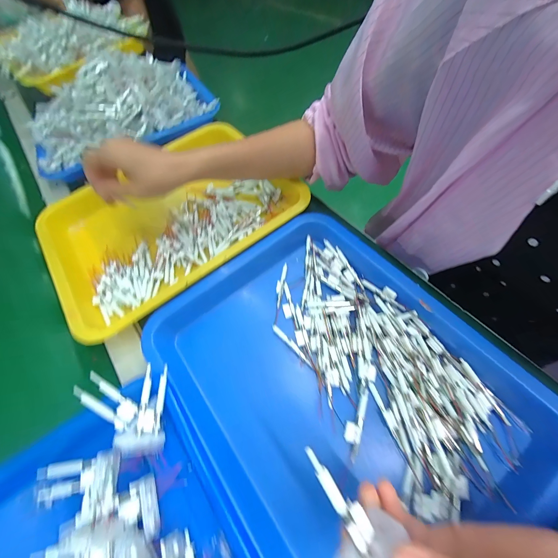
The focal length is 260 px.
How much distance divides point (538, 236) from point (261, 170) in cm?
27.4

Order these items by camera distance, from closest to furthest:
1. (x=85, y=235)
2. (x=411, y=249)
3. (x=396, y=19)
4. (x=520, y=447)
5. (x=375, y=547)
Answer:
(x=375, y=547) < (x=396, y=19) < (x=520, y=447) < (x=411, y=249) < (x=85, y=235)

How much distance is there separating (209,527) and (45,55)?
75.8 cm

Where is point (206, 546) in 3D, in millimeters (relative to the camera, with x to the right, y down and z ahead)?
(-55, 205, 203)

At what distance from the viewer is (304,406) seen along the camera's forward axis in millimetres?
282

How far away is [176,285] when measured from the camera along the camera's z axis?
30.6cm

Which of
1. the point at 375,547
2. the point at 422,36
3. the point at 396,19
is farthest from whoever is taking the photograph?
the point at 396,19

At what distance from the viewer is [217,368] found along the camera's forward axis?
301 millimetres

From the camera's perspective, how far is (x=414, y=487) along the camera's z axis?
0.720ft

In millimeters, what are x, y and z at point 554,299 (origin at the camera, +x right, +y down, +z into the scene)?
(214, 16, 206)

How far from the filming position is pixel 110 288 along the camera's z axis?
1.080 ft

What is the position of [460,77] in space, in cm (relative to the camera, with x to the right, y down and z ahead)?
(11.5, -12.8, 16.8)

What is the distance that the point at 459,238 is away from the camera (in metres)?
0.23

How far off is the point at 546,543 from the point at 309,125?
0.38 meters

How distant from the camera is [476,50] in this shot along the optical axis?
0.15 meters

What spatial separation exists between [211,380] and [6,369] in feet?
2.73

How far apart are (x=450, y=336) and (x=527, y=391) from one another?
0.223ft

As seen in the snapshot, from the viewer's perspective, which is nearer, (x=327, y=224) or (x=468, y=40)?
(x=468, y=40)

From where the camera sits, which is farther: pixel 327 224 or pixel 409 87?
pixel 327 224

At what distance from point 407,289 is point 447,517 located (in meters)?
0.19

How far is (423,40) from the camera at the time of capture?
7.07 inches

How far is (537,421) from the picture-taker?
216 millimetres

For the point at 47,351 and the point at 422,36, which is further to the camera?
the point at 47,351
